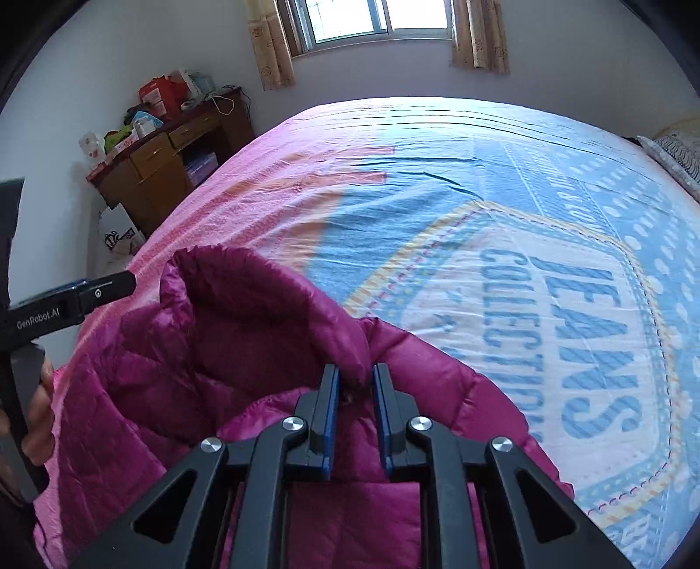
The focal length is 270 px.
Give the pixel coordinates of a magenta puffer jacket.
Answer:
(183, 359)

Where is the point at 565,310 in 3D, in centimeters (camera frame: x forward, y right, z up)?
(18.2, 18.4, -0.7)

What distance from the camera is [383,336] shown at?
0.546ft

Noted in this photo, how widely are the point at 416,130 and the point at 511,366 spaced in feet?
1.621

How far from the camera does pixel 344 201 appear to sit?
1.059ft

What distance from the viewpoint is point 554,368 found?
157mm

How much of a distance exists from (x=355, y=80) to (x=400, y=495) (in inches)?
75.12

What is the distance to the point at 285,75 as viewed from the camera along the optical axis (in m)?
1.298

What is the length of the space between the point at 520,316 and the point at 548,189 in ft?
0.811

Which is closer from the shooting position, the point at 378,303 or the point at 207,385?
the point at 207,385

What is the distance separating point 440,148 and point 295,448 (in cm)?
47.8

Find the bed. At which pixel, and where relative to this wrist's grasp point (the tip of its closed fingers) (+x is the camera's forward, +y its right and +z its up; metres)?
(438, 183), offset (0.192, 0.109, 0.193)

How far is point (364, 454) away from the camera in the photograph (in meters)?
0.131

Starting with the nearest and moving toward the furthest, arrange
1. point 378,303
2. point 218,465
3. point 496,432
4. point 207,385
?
point 218,465, point 496,432, point 207,385, point 378,303

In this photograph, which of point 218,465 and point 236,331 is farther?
point 236,331

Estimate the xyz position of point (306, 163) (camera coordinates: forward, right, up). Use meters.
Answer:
(0.414, -0.084, 0.239)

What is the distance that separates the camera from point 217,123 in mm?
1413

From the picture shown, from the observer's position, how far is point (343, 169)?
0.377 meters

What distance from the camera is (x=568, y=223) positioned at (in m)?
0.244
